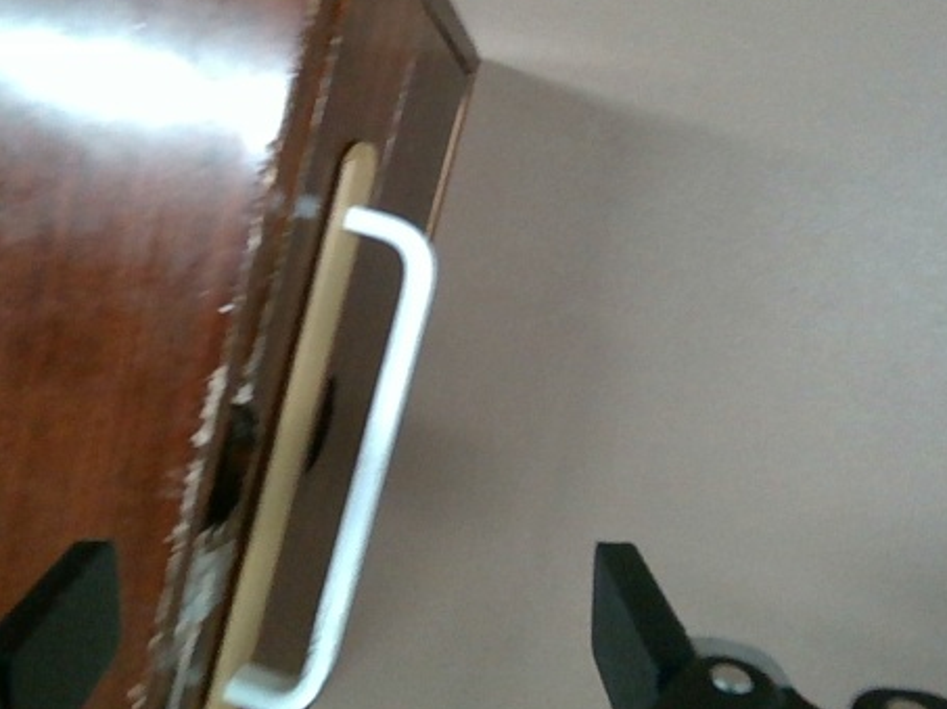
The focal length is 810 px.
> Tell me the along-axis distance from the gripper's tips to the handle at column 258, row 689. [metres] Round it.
That'd be 0.09 metres.
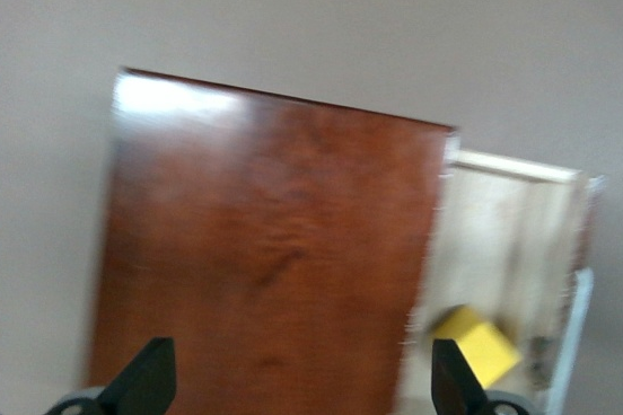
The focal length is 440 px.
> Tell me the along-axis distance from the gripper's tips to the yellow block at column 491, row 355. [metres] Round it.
That'd be 0.21 metres.
